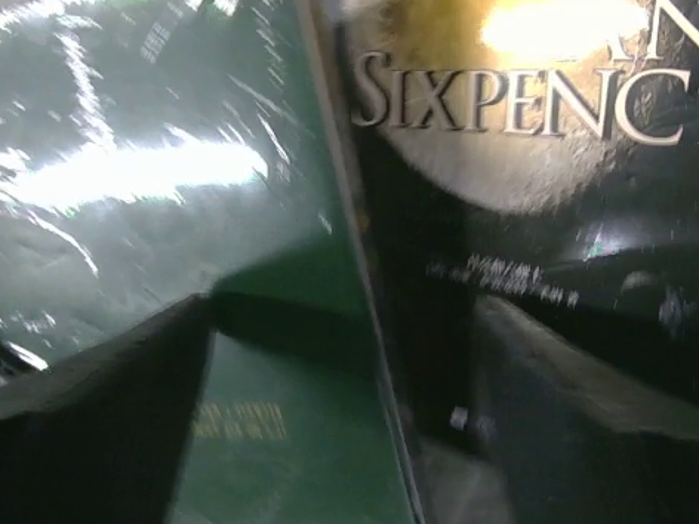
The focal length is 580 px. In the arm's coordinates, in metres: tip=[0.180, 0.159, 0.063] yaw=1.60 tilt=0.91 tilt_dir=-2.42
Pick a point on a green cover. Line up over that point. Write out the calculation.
Green cover: at (131, 182)
Spot straight below the gripper: (341, 310)
Error right in the picture ≈ -0.040 m
Error up in the picture ≈ 0.033 m
Picture right, in the arm's axes = (cos(yaw), sin(yaw)) = (cos(1.60), sin(1.60)) = (-0.029, 1.000)
Picture up, in the arm's axes = (-sin(yaw), cos(yaw)) = (-1.000, -0.029)
Move = error right × picture right + error up × picture up = -0.040 × (-0.029, 1.000) + 0.033 × (-1.000, -0.029) = (-0.032, -0.041) m
New position = tip + move = (0.180, 0.159) + (-0.032, -0.041) = (0.148, 0.118) m
Distance to move = √((-0.032)² + (-0.041)²) = 0.052 m
Lined up before moving (within 0.02 m)? 0.052 ≥ 0.02, so no
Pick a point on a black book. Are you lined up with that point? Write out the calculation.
Black book: at (573, 79)
Spot straight below the gripper: (341, 310)
Error right in the picture ≈ 0.044 m
Error up in the picture ≈ 0.057 m
Picture right, in the arm's axes = (cos(yaw), sin(yaw)) = (cos(1.60), sin(1.60)) = (-0.029, 1.000)
Picture up, in the arm's axes = (-sin(yaw), cos(yaw)) = (-1.000, -0.029)
Move = error right × picture right + error up × picture up = 0.044 × (-0.029, 1.000) + 0.057 × (-1.000, -0.029) = (-0.058, 0.042) m
New position = tip + move = (0.180, 0.159) + (-0.058, 0.042) = (0.122, 0.201) m
Distance to move = √((-0.058)² + 0.042²) = 0.072 m
Lined up (within 0.02 m)? 0.072 ≥ 0.02, so no
